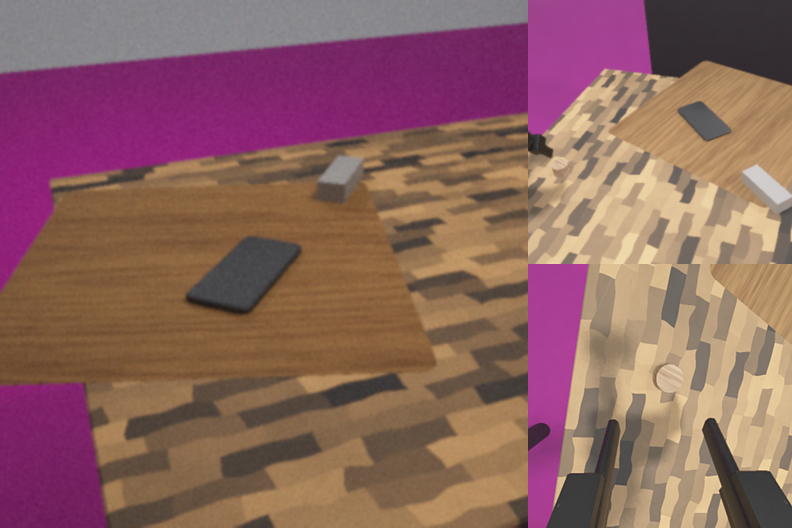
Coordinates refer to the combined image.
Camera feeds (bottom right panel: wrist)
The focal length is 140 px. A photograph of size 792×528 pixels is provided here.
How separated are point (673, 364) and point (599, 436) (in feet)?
0.463

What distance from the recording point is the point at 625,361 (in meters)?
0.182

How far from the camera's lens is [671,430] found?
8.29 inches

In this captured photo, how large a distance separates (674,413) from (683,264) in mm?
196

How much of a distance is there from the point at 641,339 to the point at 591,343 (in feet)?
0.207

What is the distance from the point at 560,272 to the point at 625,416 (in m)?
0.918

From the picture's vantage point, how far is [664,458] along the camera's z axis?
213 mm

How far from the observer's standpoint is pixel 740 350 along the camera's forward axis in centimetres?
22.3

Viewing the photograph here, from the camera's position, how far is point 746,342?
0.733ft

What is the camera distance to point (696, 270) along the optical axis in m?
0.191

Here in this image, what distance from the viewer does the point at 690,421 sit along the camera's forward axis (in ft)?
0.711

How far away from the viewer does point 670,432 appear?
0.691ft

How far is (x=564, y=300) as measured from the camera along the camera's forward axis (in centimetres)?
68.8

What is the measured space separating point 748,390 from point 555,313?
90.9 cm

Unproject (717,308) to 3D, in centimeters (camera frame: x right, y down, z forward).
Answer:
(7.9, -12.2, 20.5)

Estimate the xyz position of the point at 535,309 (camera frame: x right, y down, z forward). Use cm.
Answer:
(-62.0, -42.9, 66.1)

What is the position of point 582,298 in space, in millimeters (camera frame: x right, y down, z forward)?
(-403, -504, 709)

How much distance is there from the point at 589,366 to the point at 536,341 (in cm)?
78.0
